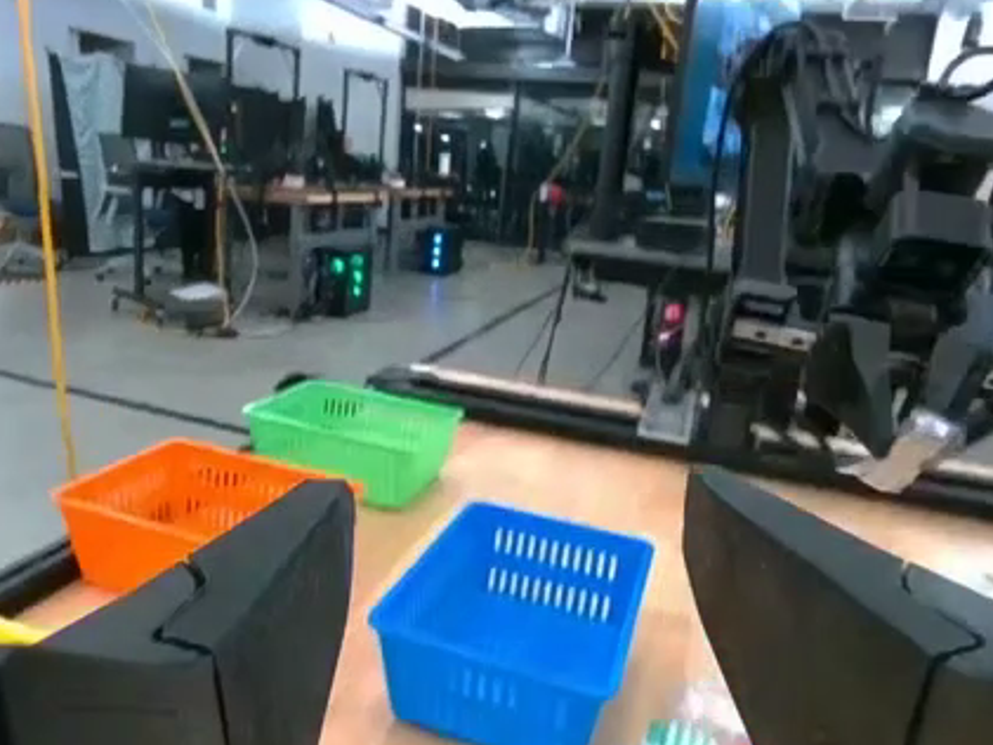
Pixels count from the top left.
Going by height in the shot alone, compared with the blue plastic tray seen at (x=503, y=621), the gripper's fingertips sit higher.
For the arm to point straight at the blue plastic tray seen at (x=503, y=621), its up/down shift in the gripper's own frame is 24.1 cm down.
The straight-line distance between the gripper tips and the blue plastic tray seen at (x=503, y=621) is 36.2 cm.
